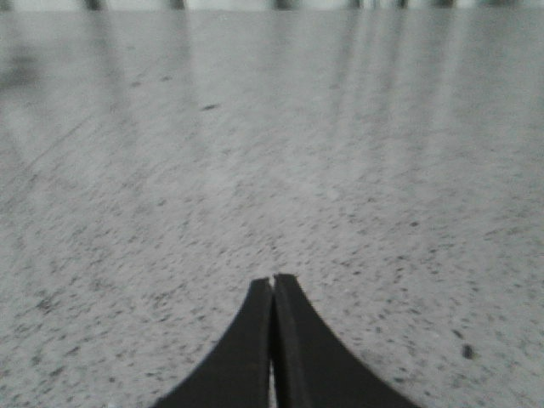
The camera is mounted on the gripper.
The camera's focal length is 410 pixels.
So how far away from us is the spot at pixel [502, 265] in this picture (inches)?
7.1 in

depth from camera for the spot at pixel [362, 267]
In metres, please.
0.183 m

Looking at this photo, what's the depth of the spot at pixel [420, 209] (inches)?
8.3 in

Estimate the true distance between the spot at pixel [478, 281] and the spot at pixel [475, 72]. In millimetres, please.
235 mm

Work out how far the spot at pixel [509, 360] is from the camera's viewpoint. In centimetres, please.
14.5 cm

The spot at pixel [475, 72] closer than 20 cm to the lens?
No

